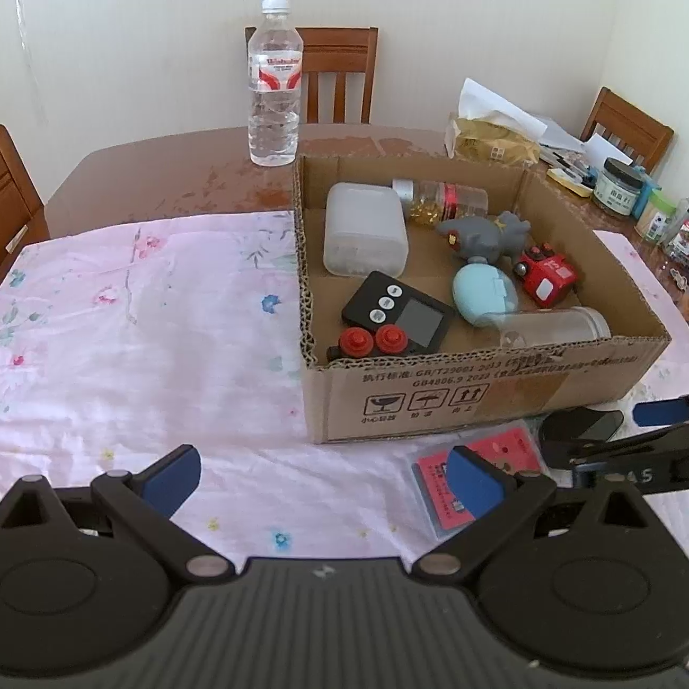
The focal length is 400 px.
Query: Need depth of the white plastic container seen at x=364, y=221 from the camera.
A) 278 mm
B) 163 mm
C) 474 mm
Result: A
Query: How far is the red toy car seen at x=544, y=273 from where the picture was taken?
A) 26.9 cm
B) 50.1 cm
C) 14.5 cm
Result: A
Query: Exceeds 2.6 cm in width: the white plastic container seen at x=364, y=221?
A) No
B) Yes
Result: B
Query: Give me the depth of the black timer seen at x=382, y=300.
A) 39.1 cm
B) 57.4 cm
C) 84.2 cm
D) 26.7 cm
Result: D
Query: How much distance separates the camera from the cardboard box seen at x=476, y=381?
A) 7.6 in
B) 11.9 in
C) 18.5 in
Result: A
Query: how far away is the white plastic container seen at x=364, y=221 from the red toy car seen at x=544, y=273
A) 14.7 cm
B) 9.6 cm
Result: A
